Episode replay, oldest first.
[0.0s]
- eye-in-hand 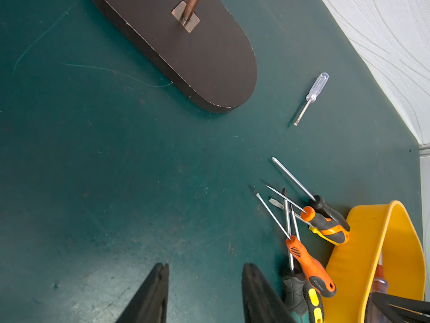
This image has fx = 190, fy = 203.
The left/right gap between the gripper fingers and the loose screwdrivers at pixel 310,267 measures 12.7 centimetres right.
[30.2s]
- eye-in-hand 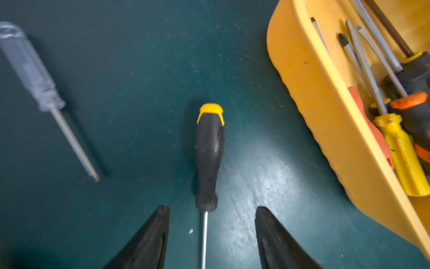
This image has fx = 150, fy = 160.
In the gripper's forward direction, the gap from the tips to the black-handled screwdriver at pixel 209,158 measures 4.0 centimetres.
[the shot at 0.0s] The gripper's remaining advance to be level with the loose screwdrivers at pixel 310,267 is 9.5 centimetres.
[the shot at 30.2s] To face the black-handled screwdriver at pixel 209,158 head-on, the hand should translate 0.3 centimetres left and 1.2 centimetres up.
